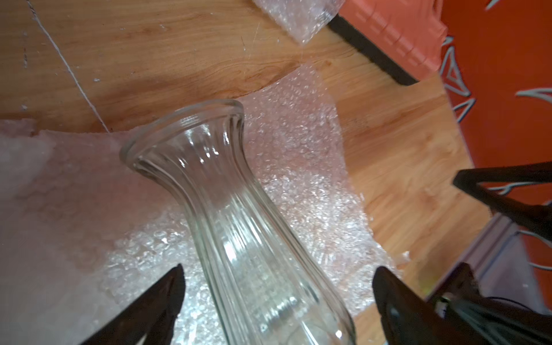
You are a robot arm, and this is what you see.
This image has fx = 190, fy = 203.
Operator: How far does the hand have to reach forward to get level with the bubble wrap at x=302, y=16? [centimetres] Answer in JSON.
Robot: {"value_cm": 21}
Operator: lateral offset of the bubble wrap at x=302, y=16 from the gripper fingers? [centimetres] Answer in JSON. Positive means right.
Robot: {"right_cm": 3}
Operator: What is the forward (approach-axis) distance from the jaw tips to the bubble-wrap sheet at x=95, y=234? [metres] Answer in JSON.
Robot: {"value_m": 0.06}
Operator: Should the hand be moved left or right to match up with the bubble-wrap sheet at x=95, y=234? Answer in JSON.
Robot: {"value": "left"}
